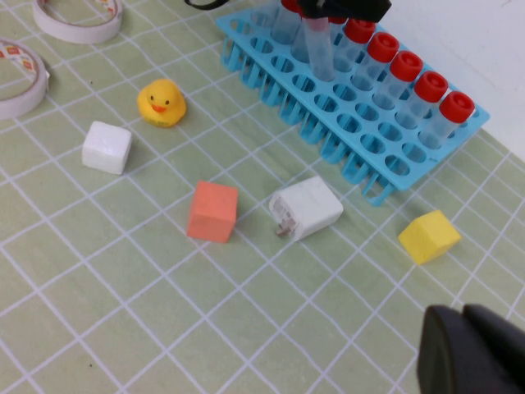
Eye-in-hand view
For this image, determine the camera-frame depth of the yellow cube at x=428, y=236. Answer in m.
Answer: 0.490 m
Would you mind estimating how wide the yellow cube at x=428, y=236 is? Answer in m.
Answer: 0.051 m
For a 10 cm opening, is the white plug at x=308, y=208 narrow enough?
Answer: yes
